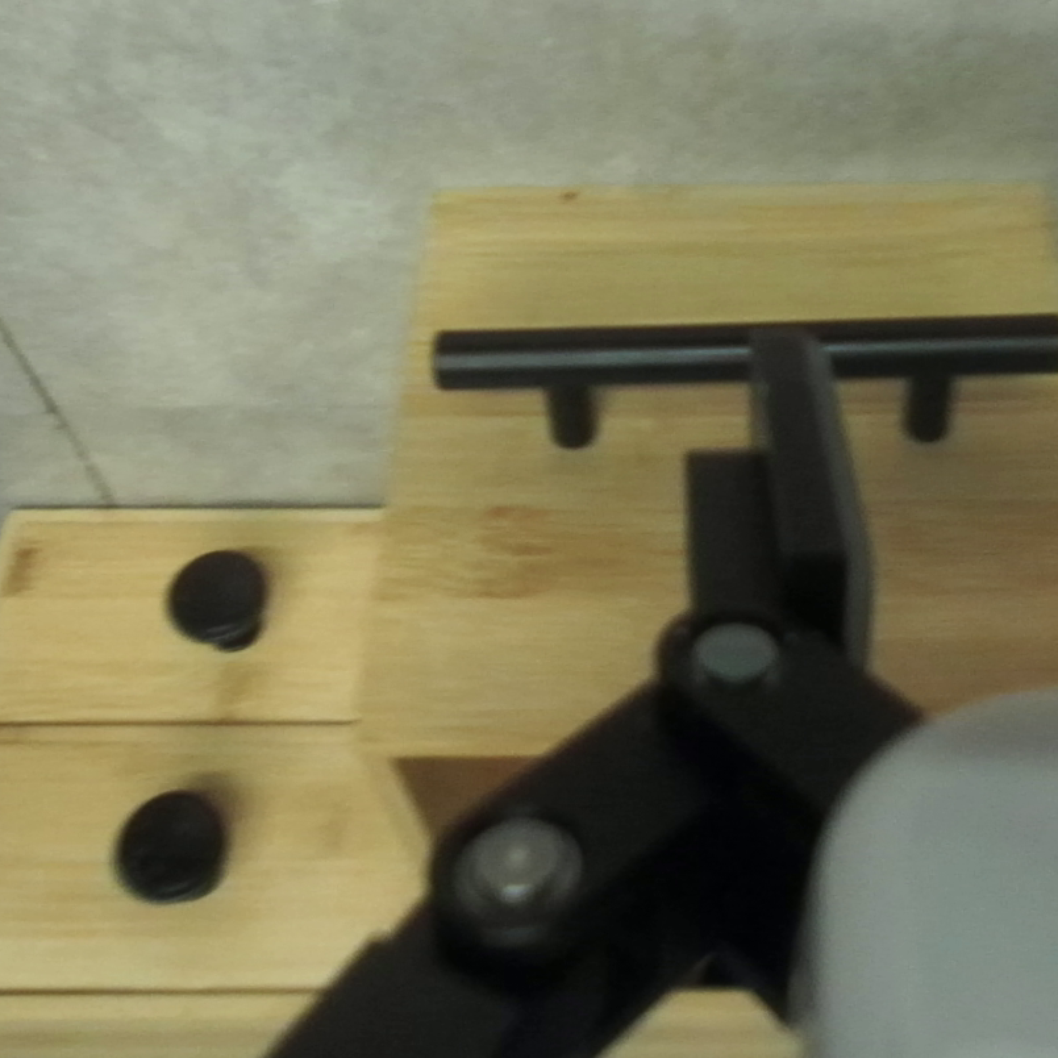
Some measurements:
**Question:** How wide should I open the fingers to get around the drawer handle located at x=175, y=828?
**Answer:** 3.2 cm.

